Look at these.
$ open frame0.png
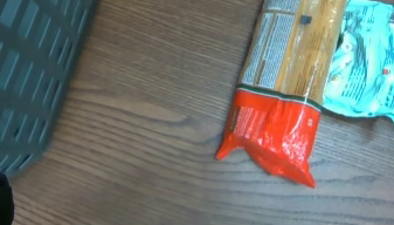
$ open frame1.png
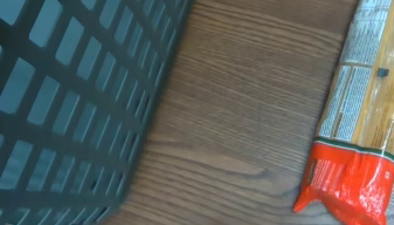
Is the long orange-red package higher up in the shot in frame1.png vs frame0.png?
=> No.
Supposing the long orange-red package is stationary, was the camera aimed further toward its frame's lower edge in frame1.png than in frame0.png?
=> No.
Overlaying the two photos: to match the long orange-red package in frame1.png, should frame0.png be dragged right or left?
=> Right.
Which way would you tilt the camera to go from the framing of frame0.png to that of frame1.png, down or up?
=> Up.
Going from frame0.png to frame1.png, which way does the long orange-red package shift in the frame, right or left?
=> Right.
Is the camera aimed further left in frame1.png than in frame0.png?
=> Yes.
